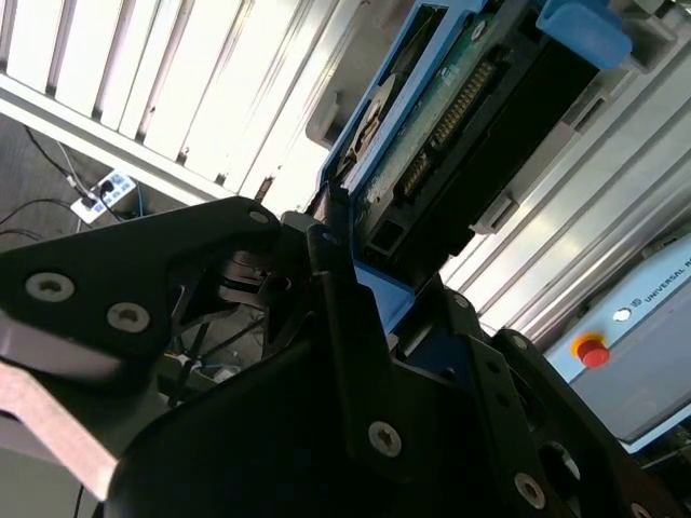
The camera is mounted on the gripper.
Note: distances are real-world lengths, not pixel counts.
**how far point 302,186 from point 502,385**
Looks like 34.6 centimeters.

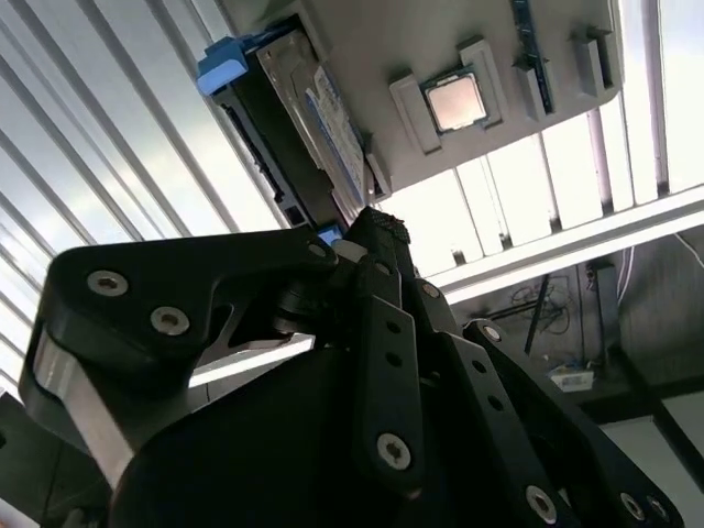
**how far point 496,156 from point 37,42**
Looks like 32.3 centimeters.

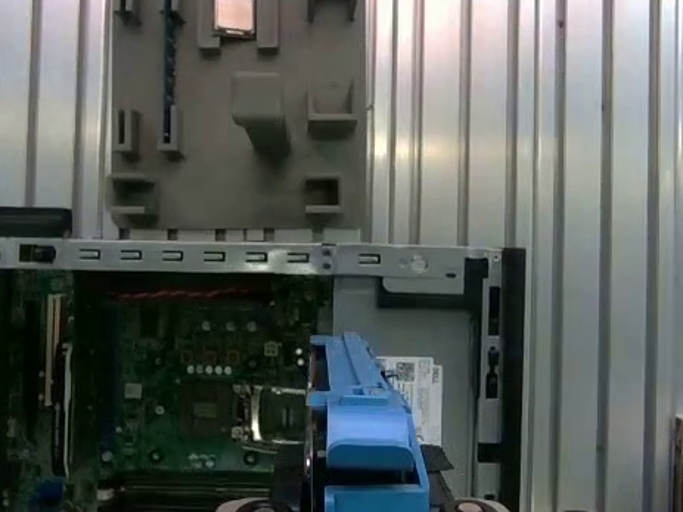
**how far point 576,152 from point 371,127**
Looks like 17.3 centimeters.

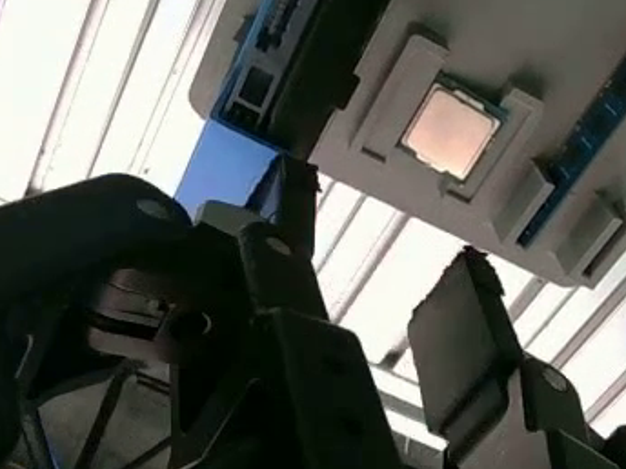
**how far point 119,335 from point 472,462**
Looks like 6.1 centimeters.

